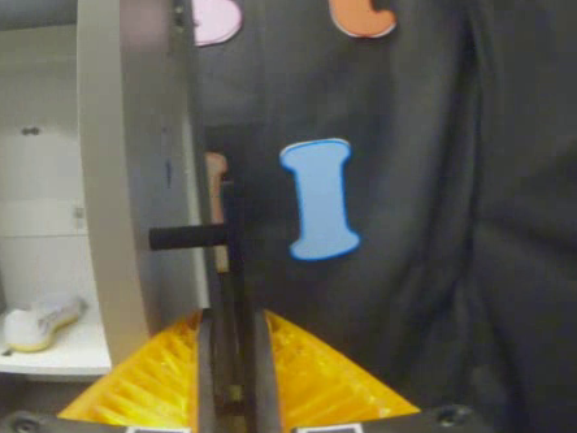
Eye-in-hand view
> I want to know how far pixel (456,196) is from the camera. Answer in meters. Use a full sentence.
From where the picture was taken, pixel (456,196) is about 0.963 m away.
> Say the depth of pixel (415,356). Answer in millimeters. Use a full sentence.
From the lens, pixel (415,356) is about 1054 mm away.
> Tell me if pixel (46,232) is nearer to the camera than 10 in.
No.
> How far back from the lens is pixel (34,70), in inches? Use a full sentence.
From the viewpoint of this photo, pixel (34,70) is 25.1 in away.
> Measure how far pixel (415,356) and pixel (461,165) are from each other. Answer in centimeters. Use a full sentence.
The segment joining pixel (415,356) and pixel (461,165) has a length of 57.5 cm.
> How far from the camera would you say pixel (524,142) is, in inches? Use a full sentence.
Pixel (524,142) has a depth from the camera of 33.0 in.
